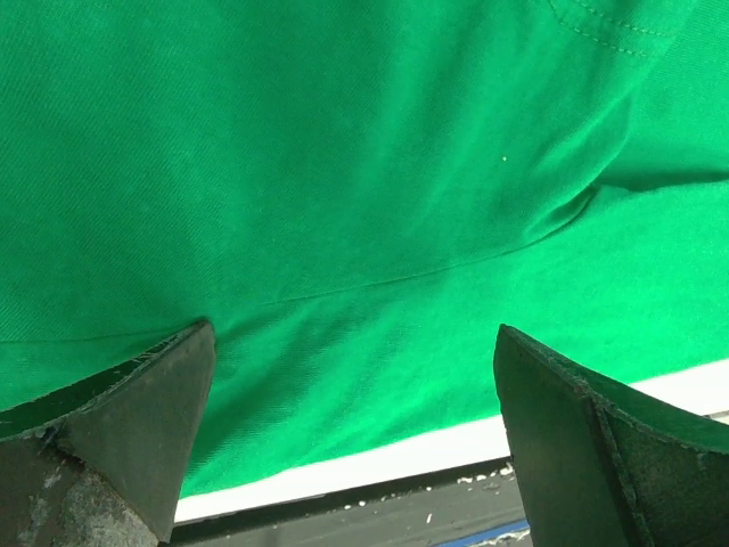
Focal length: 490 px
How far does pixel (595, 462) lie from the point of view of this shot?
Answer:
3.4 inches
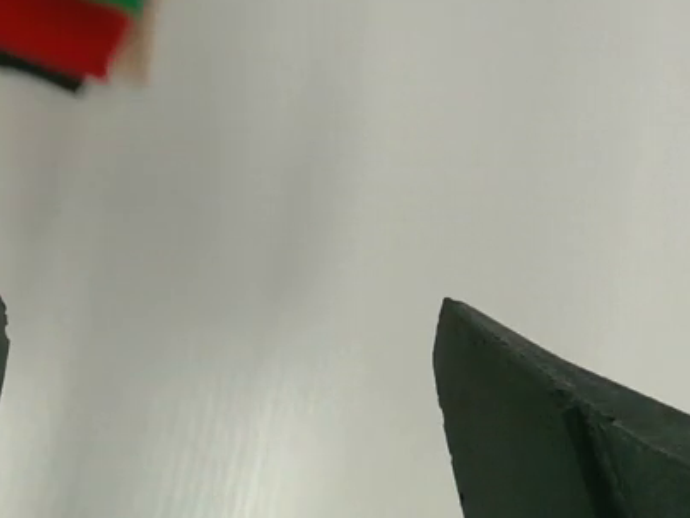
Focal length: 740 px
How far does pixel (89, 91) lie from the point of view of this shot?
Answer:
11.9 inches
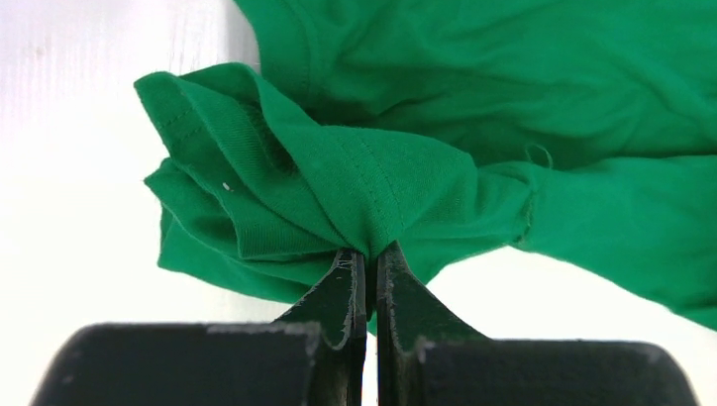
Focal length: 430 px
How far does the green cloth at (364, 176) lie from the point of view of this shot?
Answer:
5.4 inches
